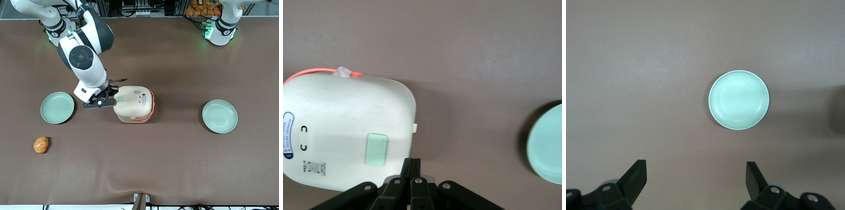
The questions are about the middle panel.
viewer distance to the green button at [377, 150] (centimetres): 21
